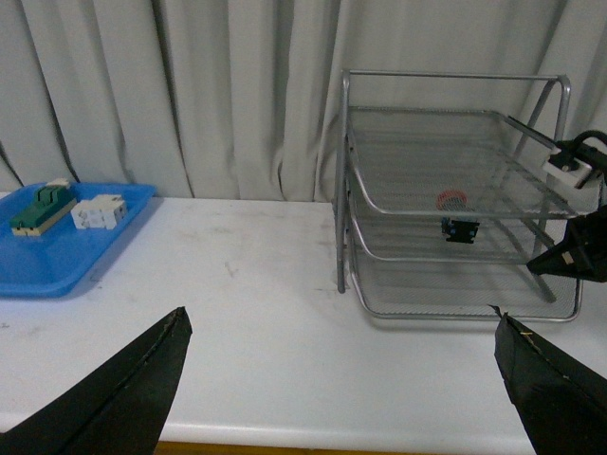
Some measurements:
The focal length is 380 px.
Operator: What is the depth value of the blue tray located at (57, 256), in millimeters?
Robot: 583 millimeters.
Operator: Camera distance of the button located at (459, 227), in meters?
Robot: 0.502 meters.
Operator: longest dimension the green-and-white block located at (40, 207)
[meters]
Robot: 0.125 meters.
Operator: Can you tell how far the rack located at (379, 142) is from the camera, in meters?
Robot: 0.664 meters.
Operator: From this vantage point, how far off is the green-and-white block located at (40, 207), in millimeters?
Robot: 660 millimeters.
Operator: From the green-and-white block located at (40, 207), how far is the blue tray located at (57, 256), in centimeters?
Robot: 13.9 centimeters.
